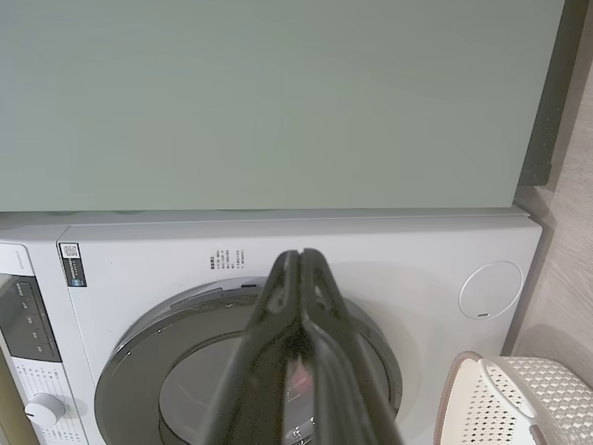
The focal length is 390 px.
From where this photo was taken, how far away is the spot at column 78, row 245?
=> Around 527 mm.
What's the length of the vector from the spot at column 544, row 385 to the spot at column 78, row 245?
=> Around 681 mm.
Guess how far the spot at column 531, row 276 is from the lens.
=> Around 682 mm.
How far away from the viewer does the spot at column 587, row 430 sit?
=> Around 476 mm.
Does the spot at column 544, row 385 or the spot at column 474, row 413 sit farther from the camera?
=> The spot at column 474, row 413.
Please report the distance between the lens and the spot at column 178, row 443.
=> Around 691 mm.
